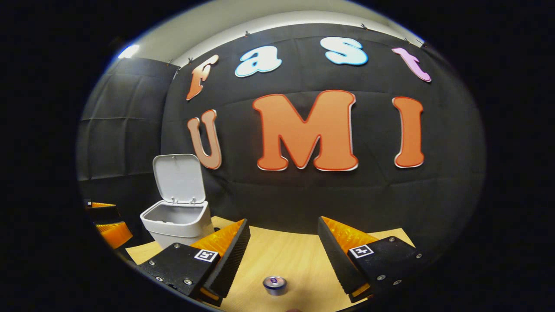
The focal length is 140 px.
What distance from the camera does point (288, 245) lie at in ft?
1.590

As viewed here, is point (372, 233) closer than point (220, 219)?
Yes

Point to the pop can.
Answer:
(275,285)

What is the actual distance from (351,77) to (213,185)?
803 mm

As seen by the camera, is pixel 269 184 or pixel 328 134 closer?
pixel 328 134

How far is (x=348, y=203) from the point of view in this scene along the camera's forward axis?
44.0cm

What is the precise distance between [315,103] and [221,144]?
1.395ft

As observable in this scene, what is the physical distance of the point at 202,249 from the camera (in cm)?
6.9

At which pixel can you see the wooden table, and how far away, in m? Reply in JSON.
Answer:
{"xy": [286, 255], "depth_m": 0.415}

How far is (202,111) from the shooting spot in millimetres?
591

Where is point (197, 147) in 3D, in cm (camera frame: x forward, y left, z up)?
(61.3, 40.2, 6.8)

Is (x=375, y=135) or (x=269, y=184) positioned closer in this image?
(x=375, y=135)

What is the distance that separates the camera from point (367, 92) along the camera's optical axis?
13.36 inches

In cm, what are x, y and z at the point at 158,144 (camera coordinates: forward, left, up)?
(60.4, 71.6, 10.8)

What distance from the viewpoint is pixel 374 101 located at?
0.335 meters

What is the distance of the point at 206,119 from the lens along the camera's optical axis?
21.33 inches

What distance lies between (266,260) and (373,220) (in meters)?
0.463

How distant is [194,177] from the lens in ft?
1.291

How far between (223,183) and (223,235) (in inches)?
22.14

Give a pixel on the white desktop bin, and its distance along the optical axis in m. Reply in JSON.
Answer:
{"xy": [175, 221], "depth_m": 0.382}
